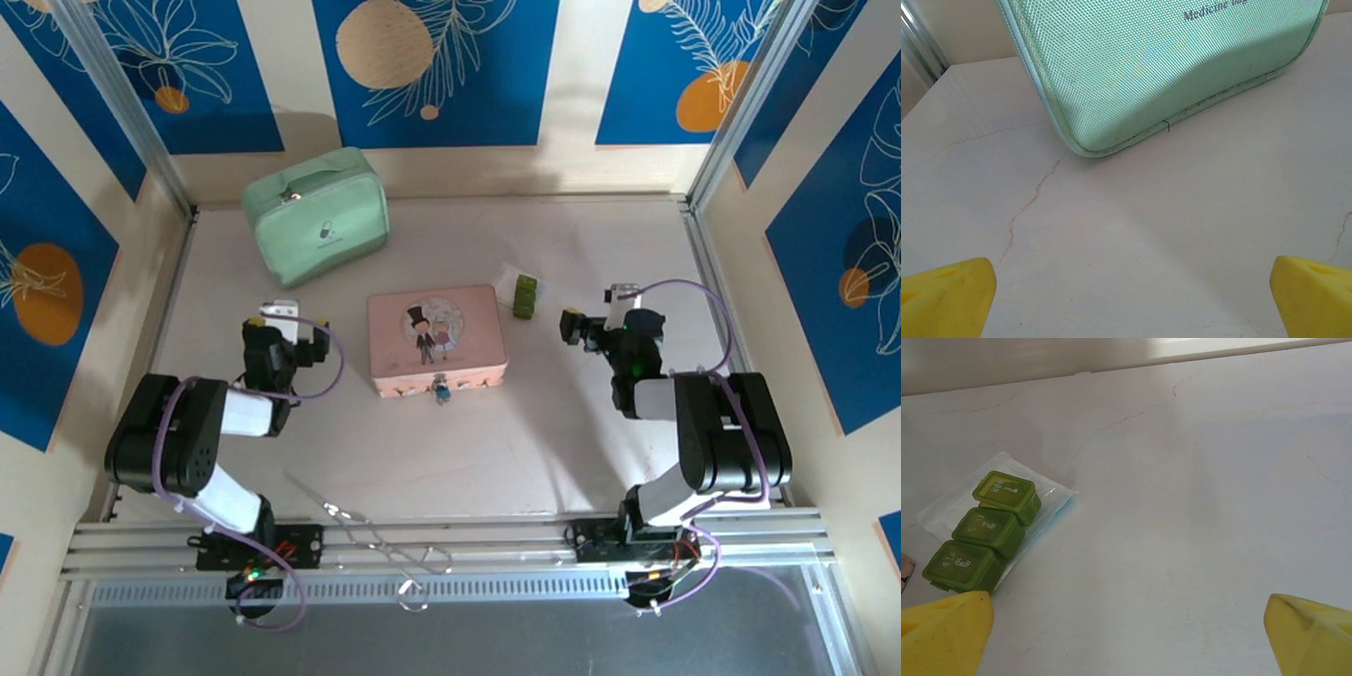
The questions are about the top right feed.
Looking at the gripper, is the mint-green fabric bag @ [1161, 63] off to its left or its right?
Going by the photo, right.

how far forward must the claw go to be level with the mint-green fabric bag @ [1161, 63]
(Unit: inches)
About 5.1 in along the axis.

